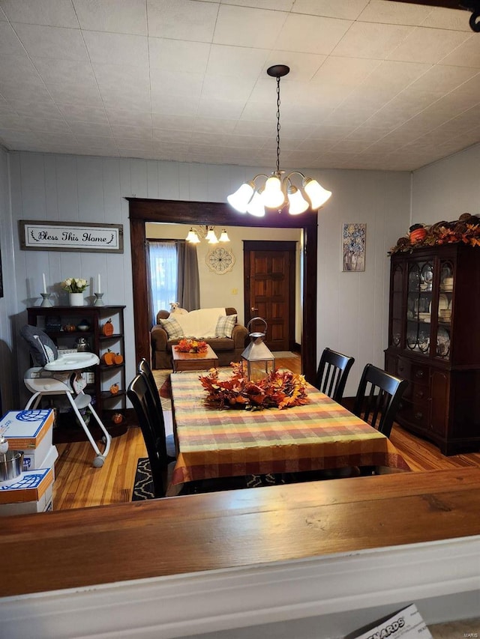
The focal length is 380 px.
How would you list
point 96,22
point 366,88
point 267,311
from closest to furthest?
point 96,22 → point 366,88 → point 267,311

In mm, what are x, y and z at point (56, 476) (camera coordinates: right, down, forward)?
(-1362, 1164, 2844)

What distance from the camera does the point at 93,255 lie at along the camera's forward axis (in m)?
3.64

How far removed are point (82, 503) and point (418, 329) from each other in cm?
316

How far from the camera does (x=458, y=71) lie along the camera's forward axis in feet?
6.98

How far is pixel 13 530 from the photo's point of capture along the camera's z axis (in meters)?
0.69

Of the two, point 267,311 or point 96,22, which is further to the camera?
point 267,311

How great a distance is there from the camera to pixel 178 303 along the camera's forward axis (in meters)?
7.60

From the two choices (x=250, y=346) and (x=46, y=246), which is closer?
(x=250, y=346)

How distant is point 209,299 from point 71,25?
6.10 metres

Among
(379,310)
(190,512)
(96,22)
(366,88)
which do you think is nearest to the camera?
(190,512)

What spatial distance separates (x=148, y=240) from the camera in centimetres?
750

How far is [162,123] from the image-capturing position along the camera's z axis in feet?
9.19

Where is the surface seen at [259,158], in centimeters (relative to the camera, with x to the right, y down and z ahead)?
(19, -152, 361)

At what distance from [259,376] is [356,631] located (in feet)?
5.33

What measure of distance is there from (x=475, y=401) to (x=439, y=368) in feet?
1.26

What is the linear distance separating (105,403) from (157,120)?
2.60 metres

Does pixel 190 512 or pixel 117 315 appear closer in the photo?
pixel 190 512

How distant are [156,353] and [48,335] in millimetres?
3077

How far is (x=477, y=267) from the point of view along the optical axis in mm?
3111

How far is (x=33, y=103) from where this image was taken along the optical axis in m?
2.47

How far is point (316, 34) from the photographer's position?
1802mm

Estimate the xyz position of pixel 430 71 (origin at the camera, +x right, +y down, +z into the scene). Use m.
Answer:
(1.06, -1.38, 2.13)
